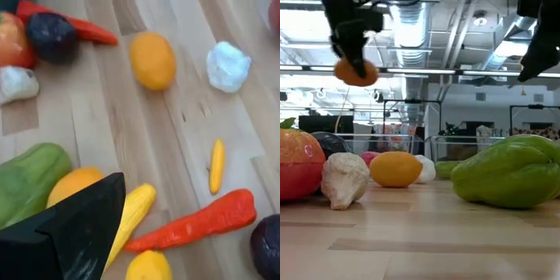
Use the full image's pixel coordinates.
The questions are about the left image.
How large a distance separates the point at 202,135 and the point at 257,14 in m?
0.224

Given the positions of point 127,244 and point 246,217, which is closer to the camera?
point 246,217

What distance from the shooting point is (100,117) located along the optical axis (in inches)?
13.47

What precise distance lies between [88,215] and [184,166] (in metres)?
0.232

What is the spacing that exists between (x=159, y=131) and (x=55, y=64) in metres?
0.184

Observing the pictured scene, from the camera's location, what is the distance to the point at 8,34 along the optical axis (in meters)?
0.339

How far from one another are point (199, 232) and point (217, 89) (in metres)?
0.189

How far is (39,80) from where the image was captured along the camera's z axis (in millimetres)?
379

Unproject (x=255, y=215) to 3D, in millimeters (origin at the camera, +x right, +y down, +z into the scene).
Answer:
(117, 76, 239)

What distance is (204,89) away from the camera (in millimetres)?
333

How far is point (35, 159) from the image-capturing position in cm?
28.7

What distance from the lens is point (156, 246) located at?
25.4 centimetres

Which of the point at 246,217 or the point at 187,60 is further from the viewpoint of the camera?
the point at 187,60

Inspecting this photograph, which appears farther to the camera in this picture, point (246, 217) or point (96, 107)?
point (96, 107)

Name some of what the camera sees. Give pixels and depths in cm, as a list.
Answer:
- red carrot (195, 222): 24.8 cm

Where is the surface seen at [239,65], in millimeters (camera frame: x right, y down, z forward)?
(118, -89, 285)

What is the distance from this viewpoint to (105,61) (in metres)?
0.376

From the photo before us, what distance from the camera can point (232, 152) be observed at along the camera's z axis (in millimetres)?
295
